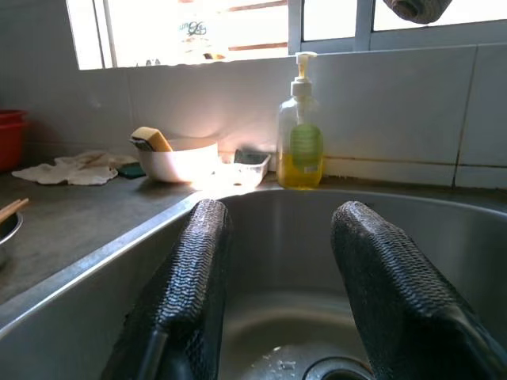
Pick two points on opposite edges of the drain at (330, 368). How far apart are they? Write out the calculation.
Actual size ≈ 7.2 cm
Edges: (310, 368), (366, 368)
Size in the image = 366 - 310 = 56 px
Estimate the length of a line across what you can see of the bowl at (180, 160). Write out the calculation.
Actual size ≈ 12.3 cm
Edges: (139, 160), (217, 160)
Size in the image = 217 - 139 = 78 px
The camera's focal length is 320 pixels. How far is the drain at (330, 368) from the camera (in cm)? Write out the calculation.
Depth = focal length × actual size / size in the image = 320 × 7.2 / 56 = 41.1 cm
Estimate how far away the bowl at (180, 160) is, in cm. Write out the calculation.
Depth = focal length × actual size / size in the image = 320 × 12.3 / 78 = 50.5 cm
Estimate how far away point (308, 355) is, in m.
0.440
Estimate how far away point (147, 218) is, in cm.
38.5
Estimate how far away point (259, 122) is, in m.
0.547
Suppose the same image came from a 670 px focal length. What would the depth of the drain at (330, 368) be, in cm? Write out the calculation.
Depth = focal length × actual size / size in the image = 670 × 7.2 / 56 = 86.1 cm
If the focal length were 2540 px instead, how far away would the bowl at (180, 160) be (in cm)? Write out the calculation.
Depth = focal length × actual size / size in the image = 2540 × 12.3 / 78 = 400.5 cm
